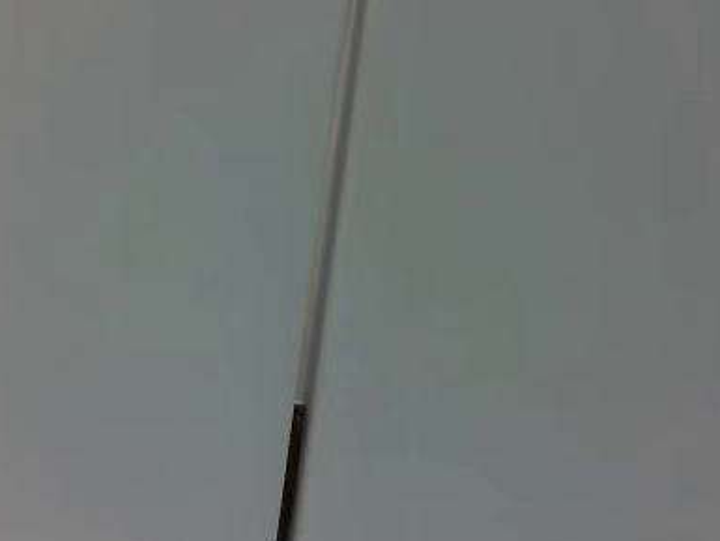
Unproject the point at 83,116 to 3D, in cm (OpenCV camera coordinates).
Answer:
(-8.3, -4.6, 33.8)

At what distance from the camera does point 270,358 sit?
13.63 inches

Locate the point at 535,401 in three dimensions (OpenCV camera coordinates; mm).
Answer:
(56, 42, 362)

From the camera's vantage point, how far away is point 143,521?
1.106 ft

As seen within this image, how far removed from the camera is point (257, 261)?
34.7 centimetres

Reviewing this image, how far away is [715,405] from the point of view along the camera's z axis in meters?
0.375

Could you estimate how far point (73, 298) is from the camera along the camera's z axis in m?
0.336

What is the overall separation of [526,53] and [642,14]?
0.140 ft

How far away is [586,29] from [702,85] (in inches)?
1.74

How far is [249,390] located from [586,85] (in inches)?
5.78

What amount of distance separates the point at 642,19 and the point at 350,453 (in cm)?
17.1

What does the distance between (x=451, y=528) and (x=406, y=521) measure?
15mm

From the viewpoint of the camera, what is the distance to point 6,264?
33.2cm

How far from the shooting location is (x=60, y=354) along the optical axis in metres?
0.334

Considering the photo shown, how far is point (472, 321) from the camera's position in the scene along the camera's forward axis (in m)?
0.359

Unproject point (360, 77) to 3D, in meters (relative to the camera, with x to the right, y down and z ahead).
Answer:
(0.000, -0.061, 0.355)

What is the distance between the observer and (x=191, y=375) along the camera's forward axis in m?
0.342

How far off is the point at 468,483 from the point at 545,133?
114mm
